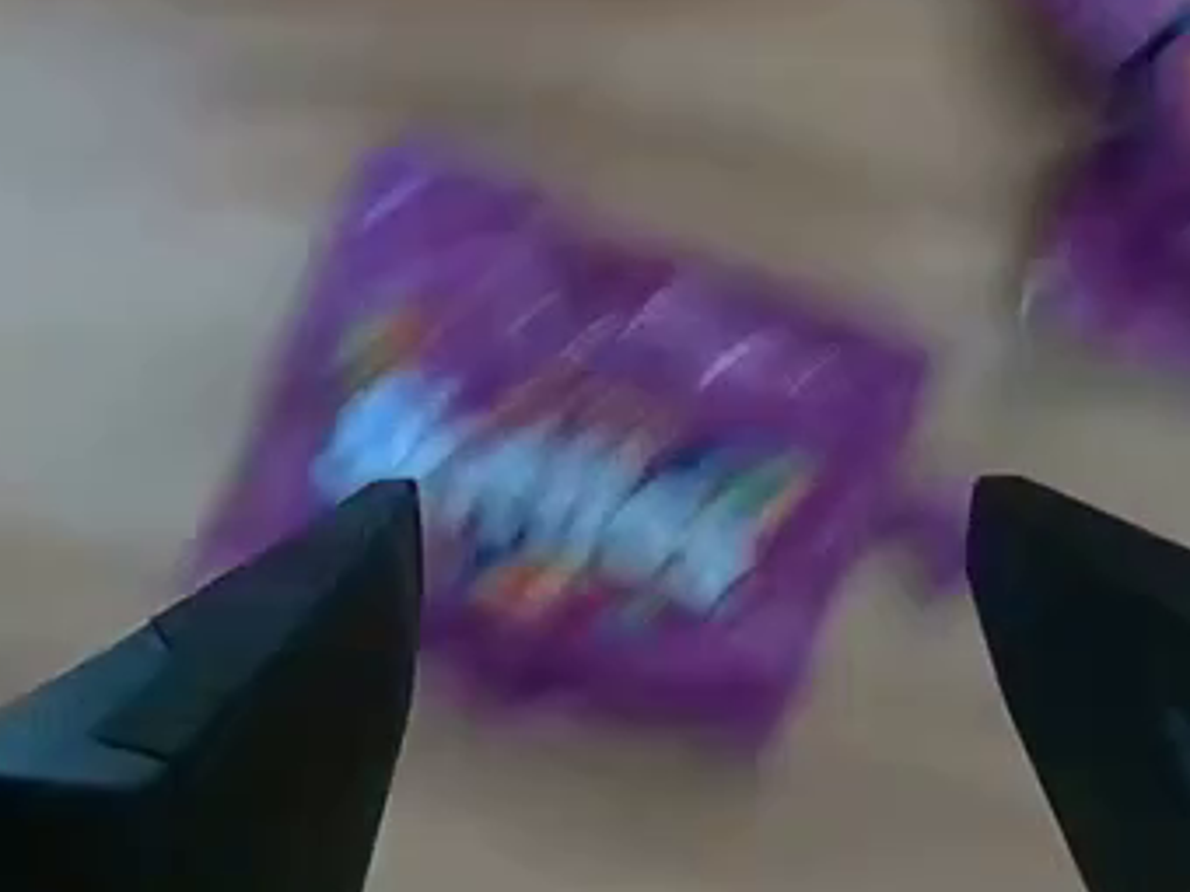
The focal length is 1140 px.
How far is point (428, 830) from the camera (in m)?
0.165
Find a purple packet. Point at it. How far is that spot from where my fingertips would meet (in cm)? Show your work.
Where the fingertips would meet: at (720, 526), depth ≈ 10.9 cm
Purple packet: at (638, 418), depth ≈ 14.5 cm
Forward = object depth - fingertip depth = 14.5 - 10.9 = 3.6 cm
Right of the fingertips ≈ -0.7 cm
Down from the fingertips ≈ -0.8 cm
Distance = √(forward² + right² + down²) = √(3.6² + (-0.7)² + (-0.8)²) = 3.8 cm
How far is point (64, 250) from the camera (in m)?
0.168
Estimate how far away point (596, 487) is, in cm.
14.6
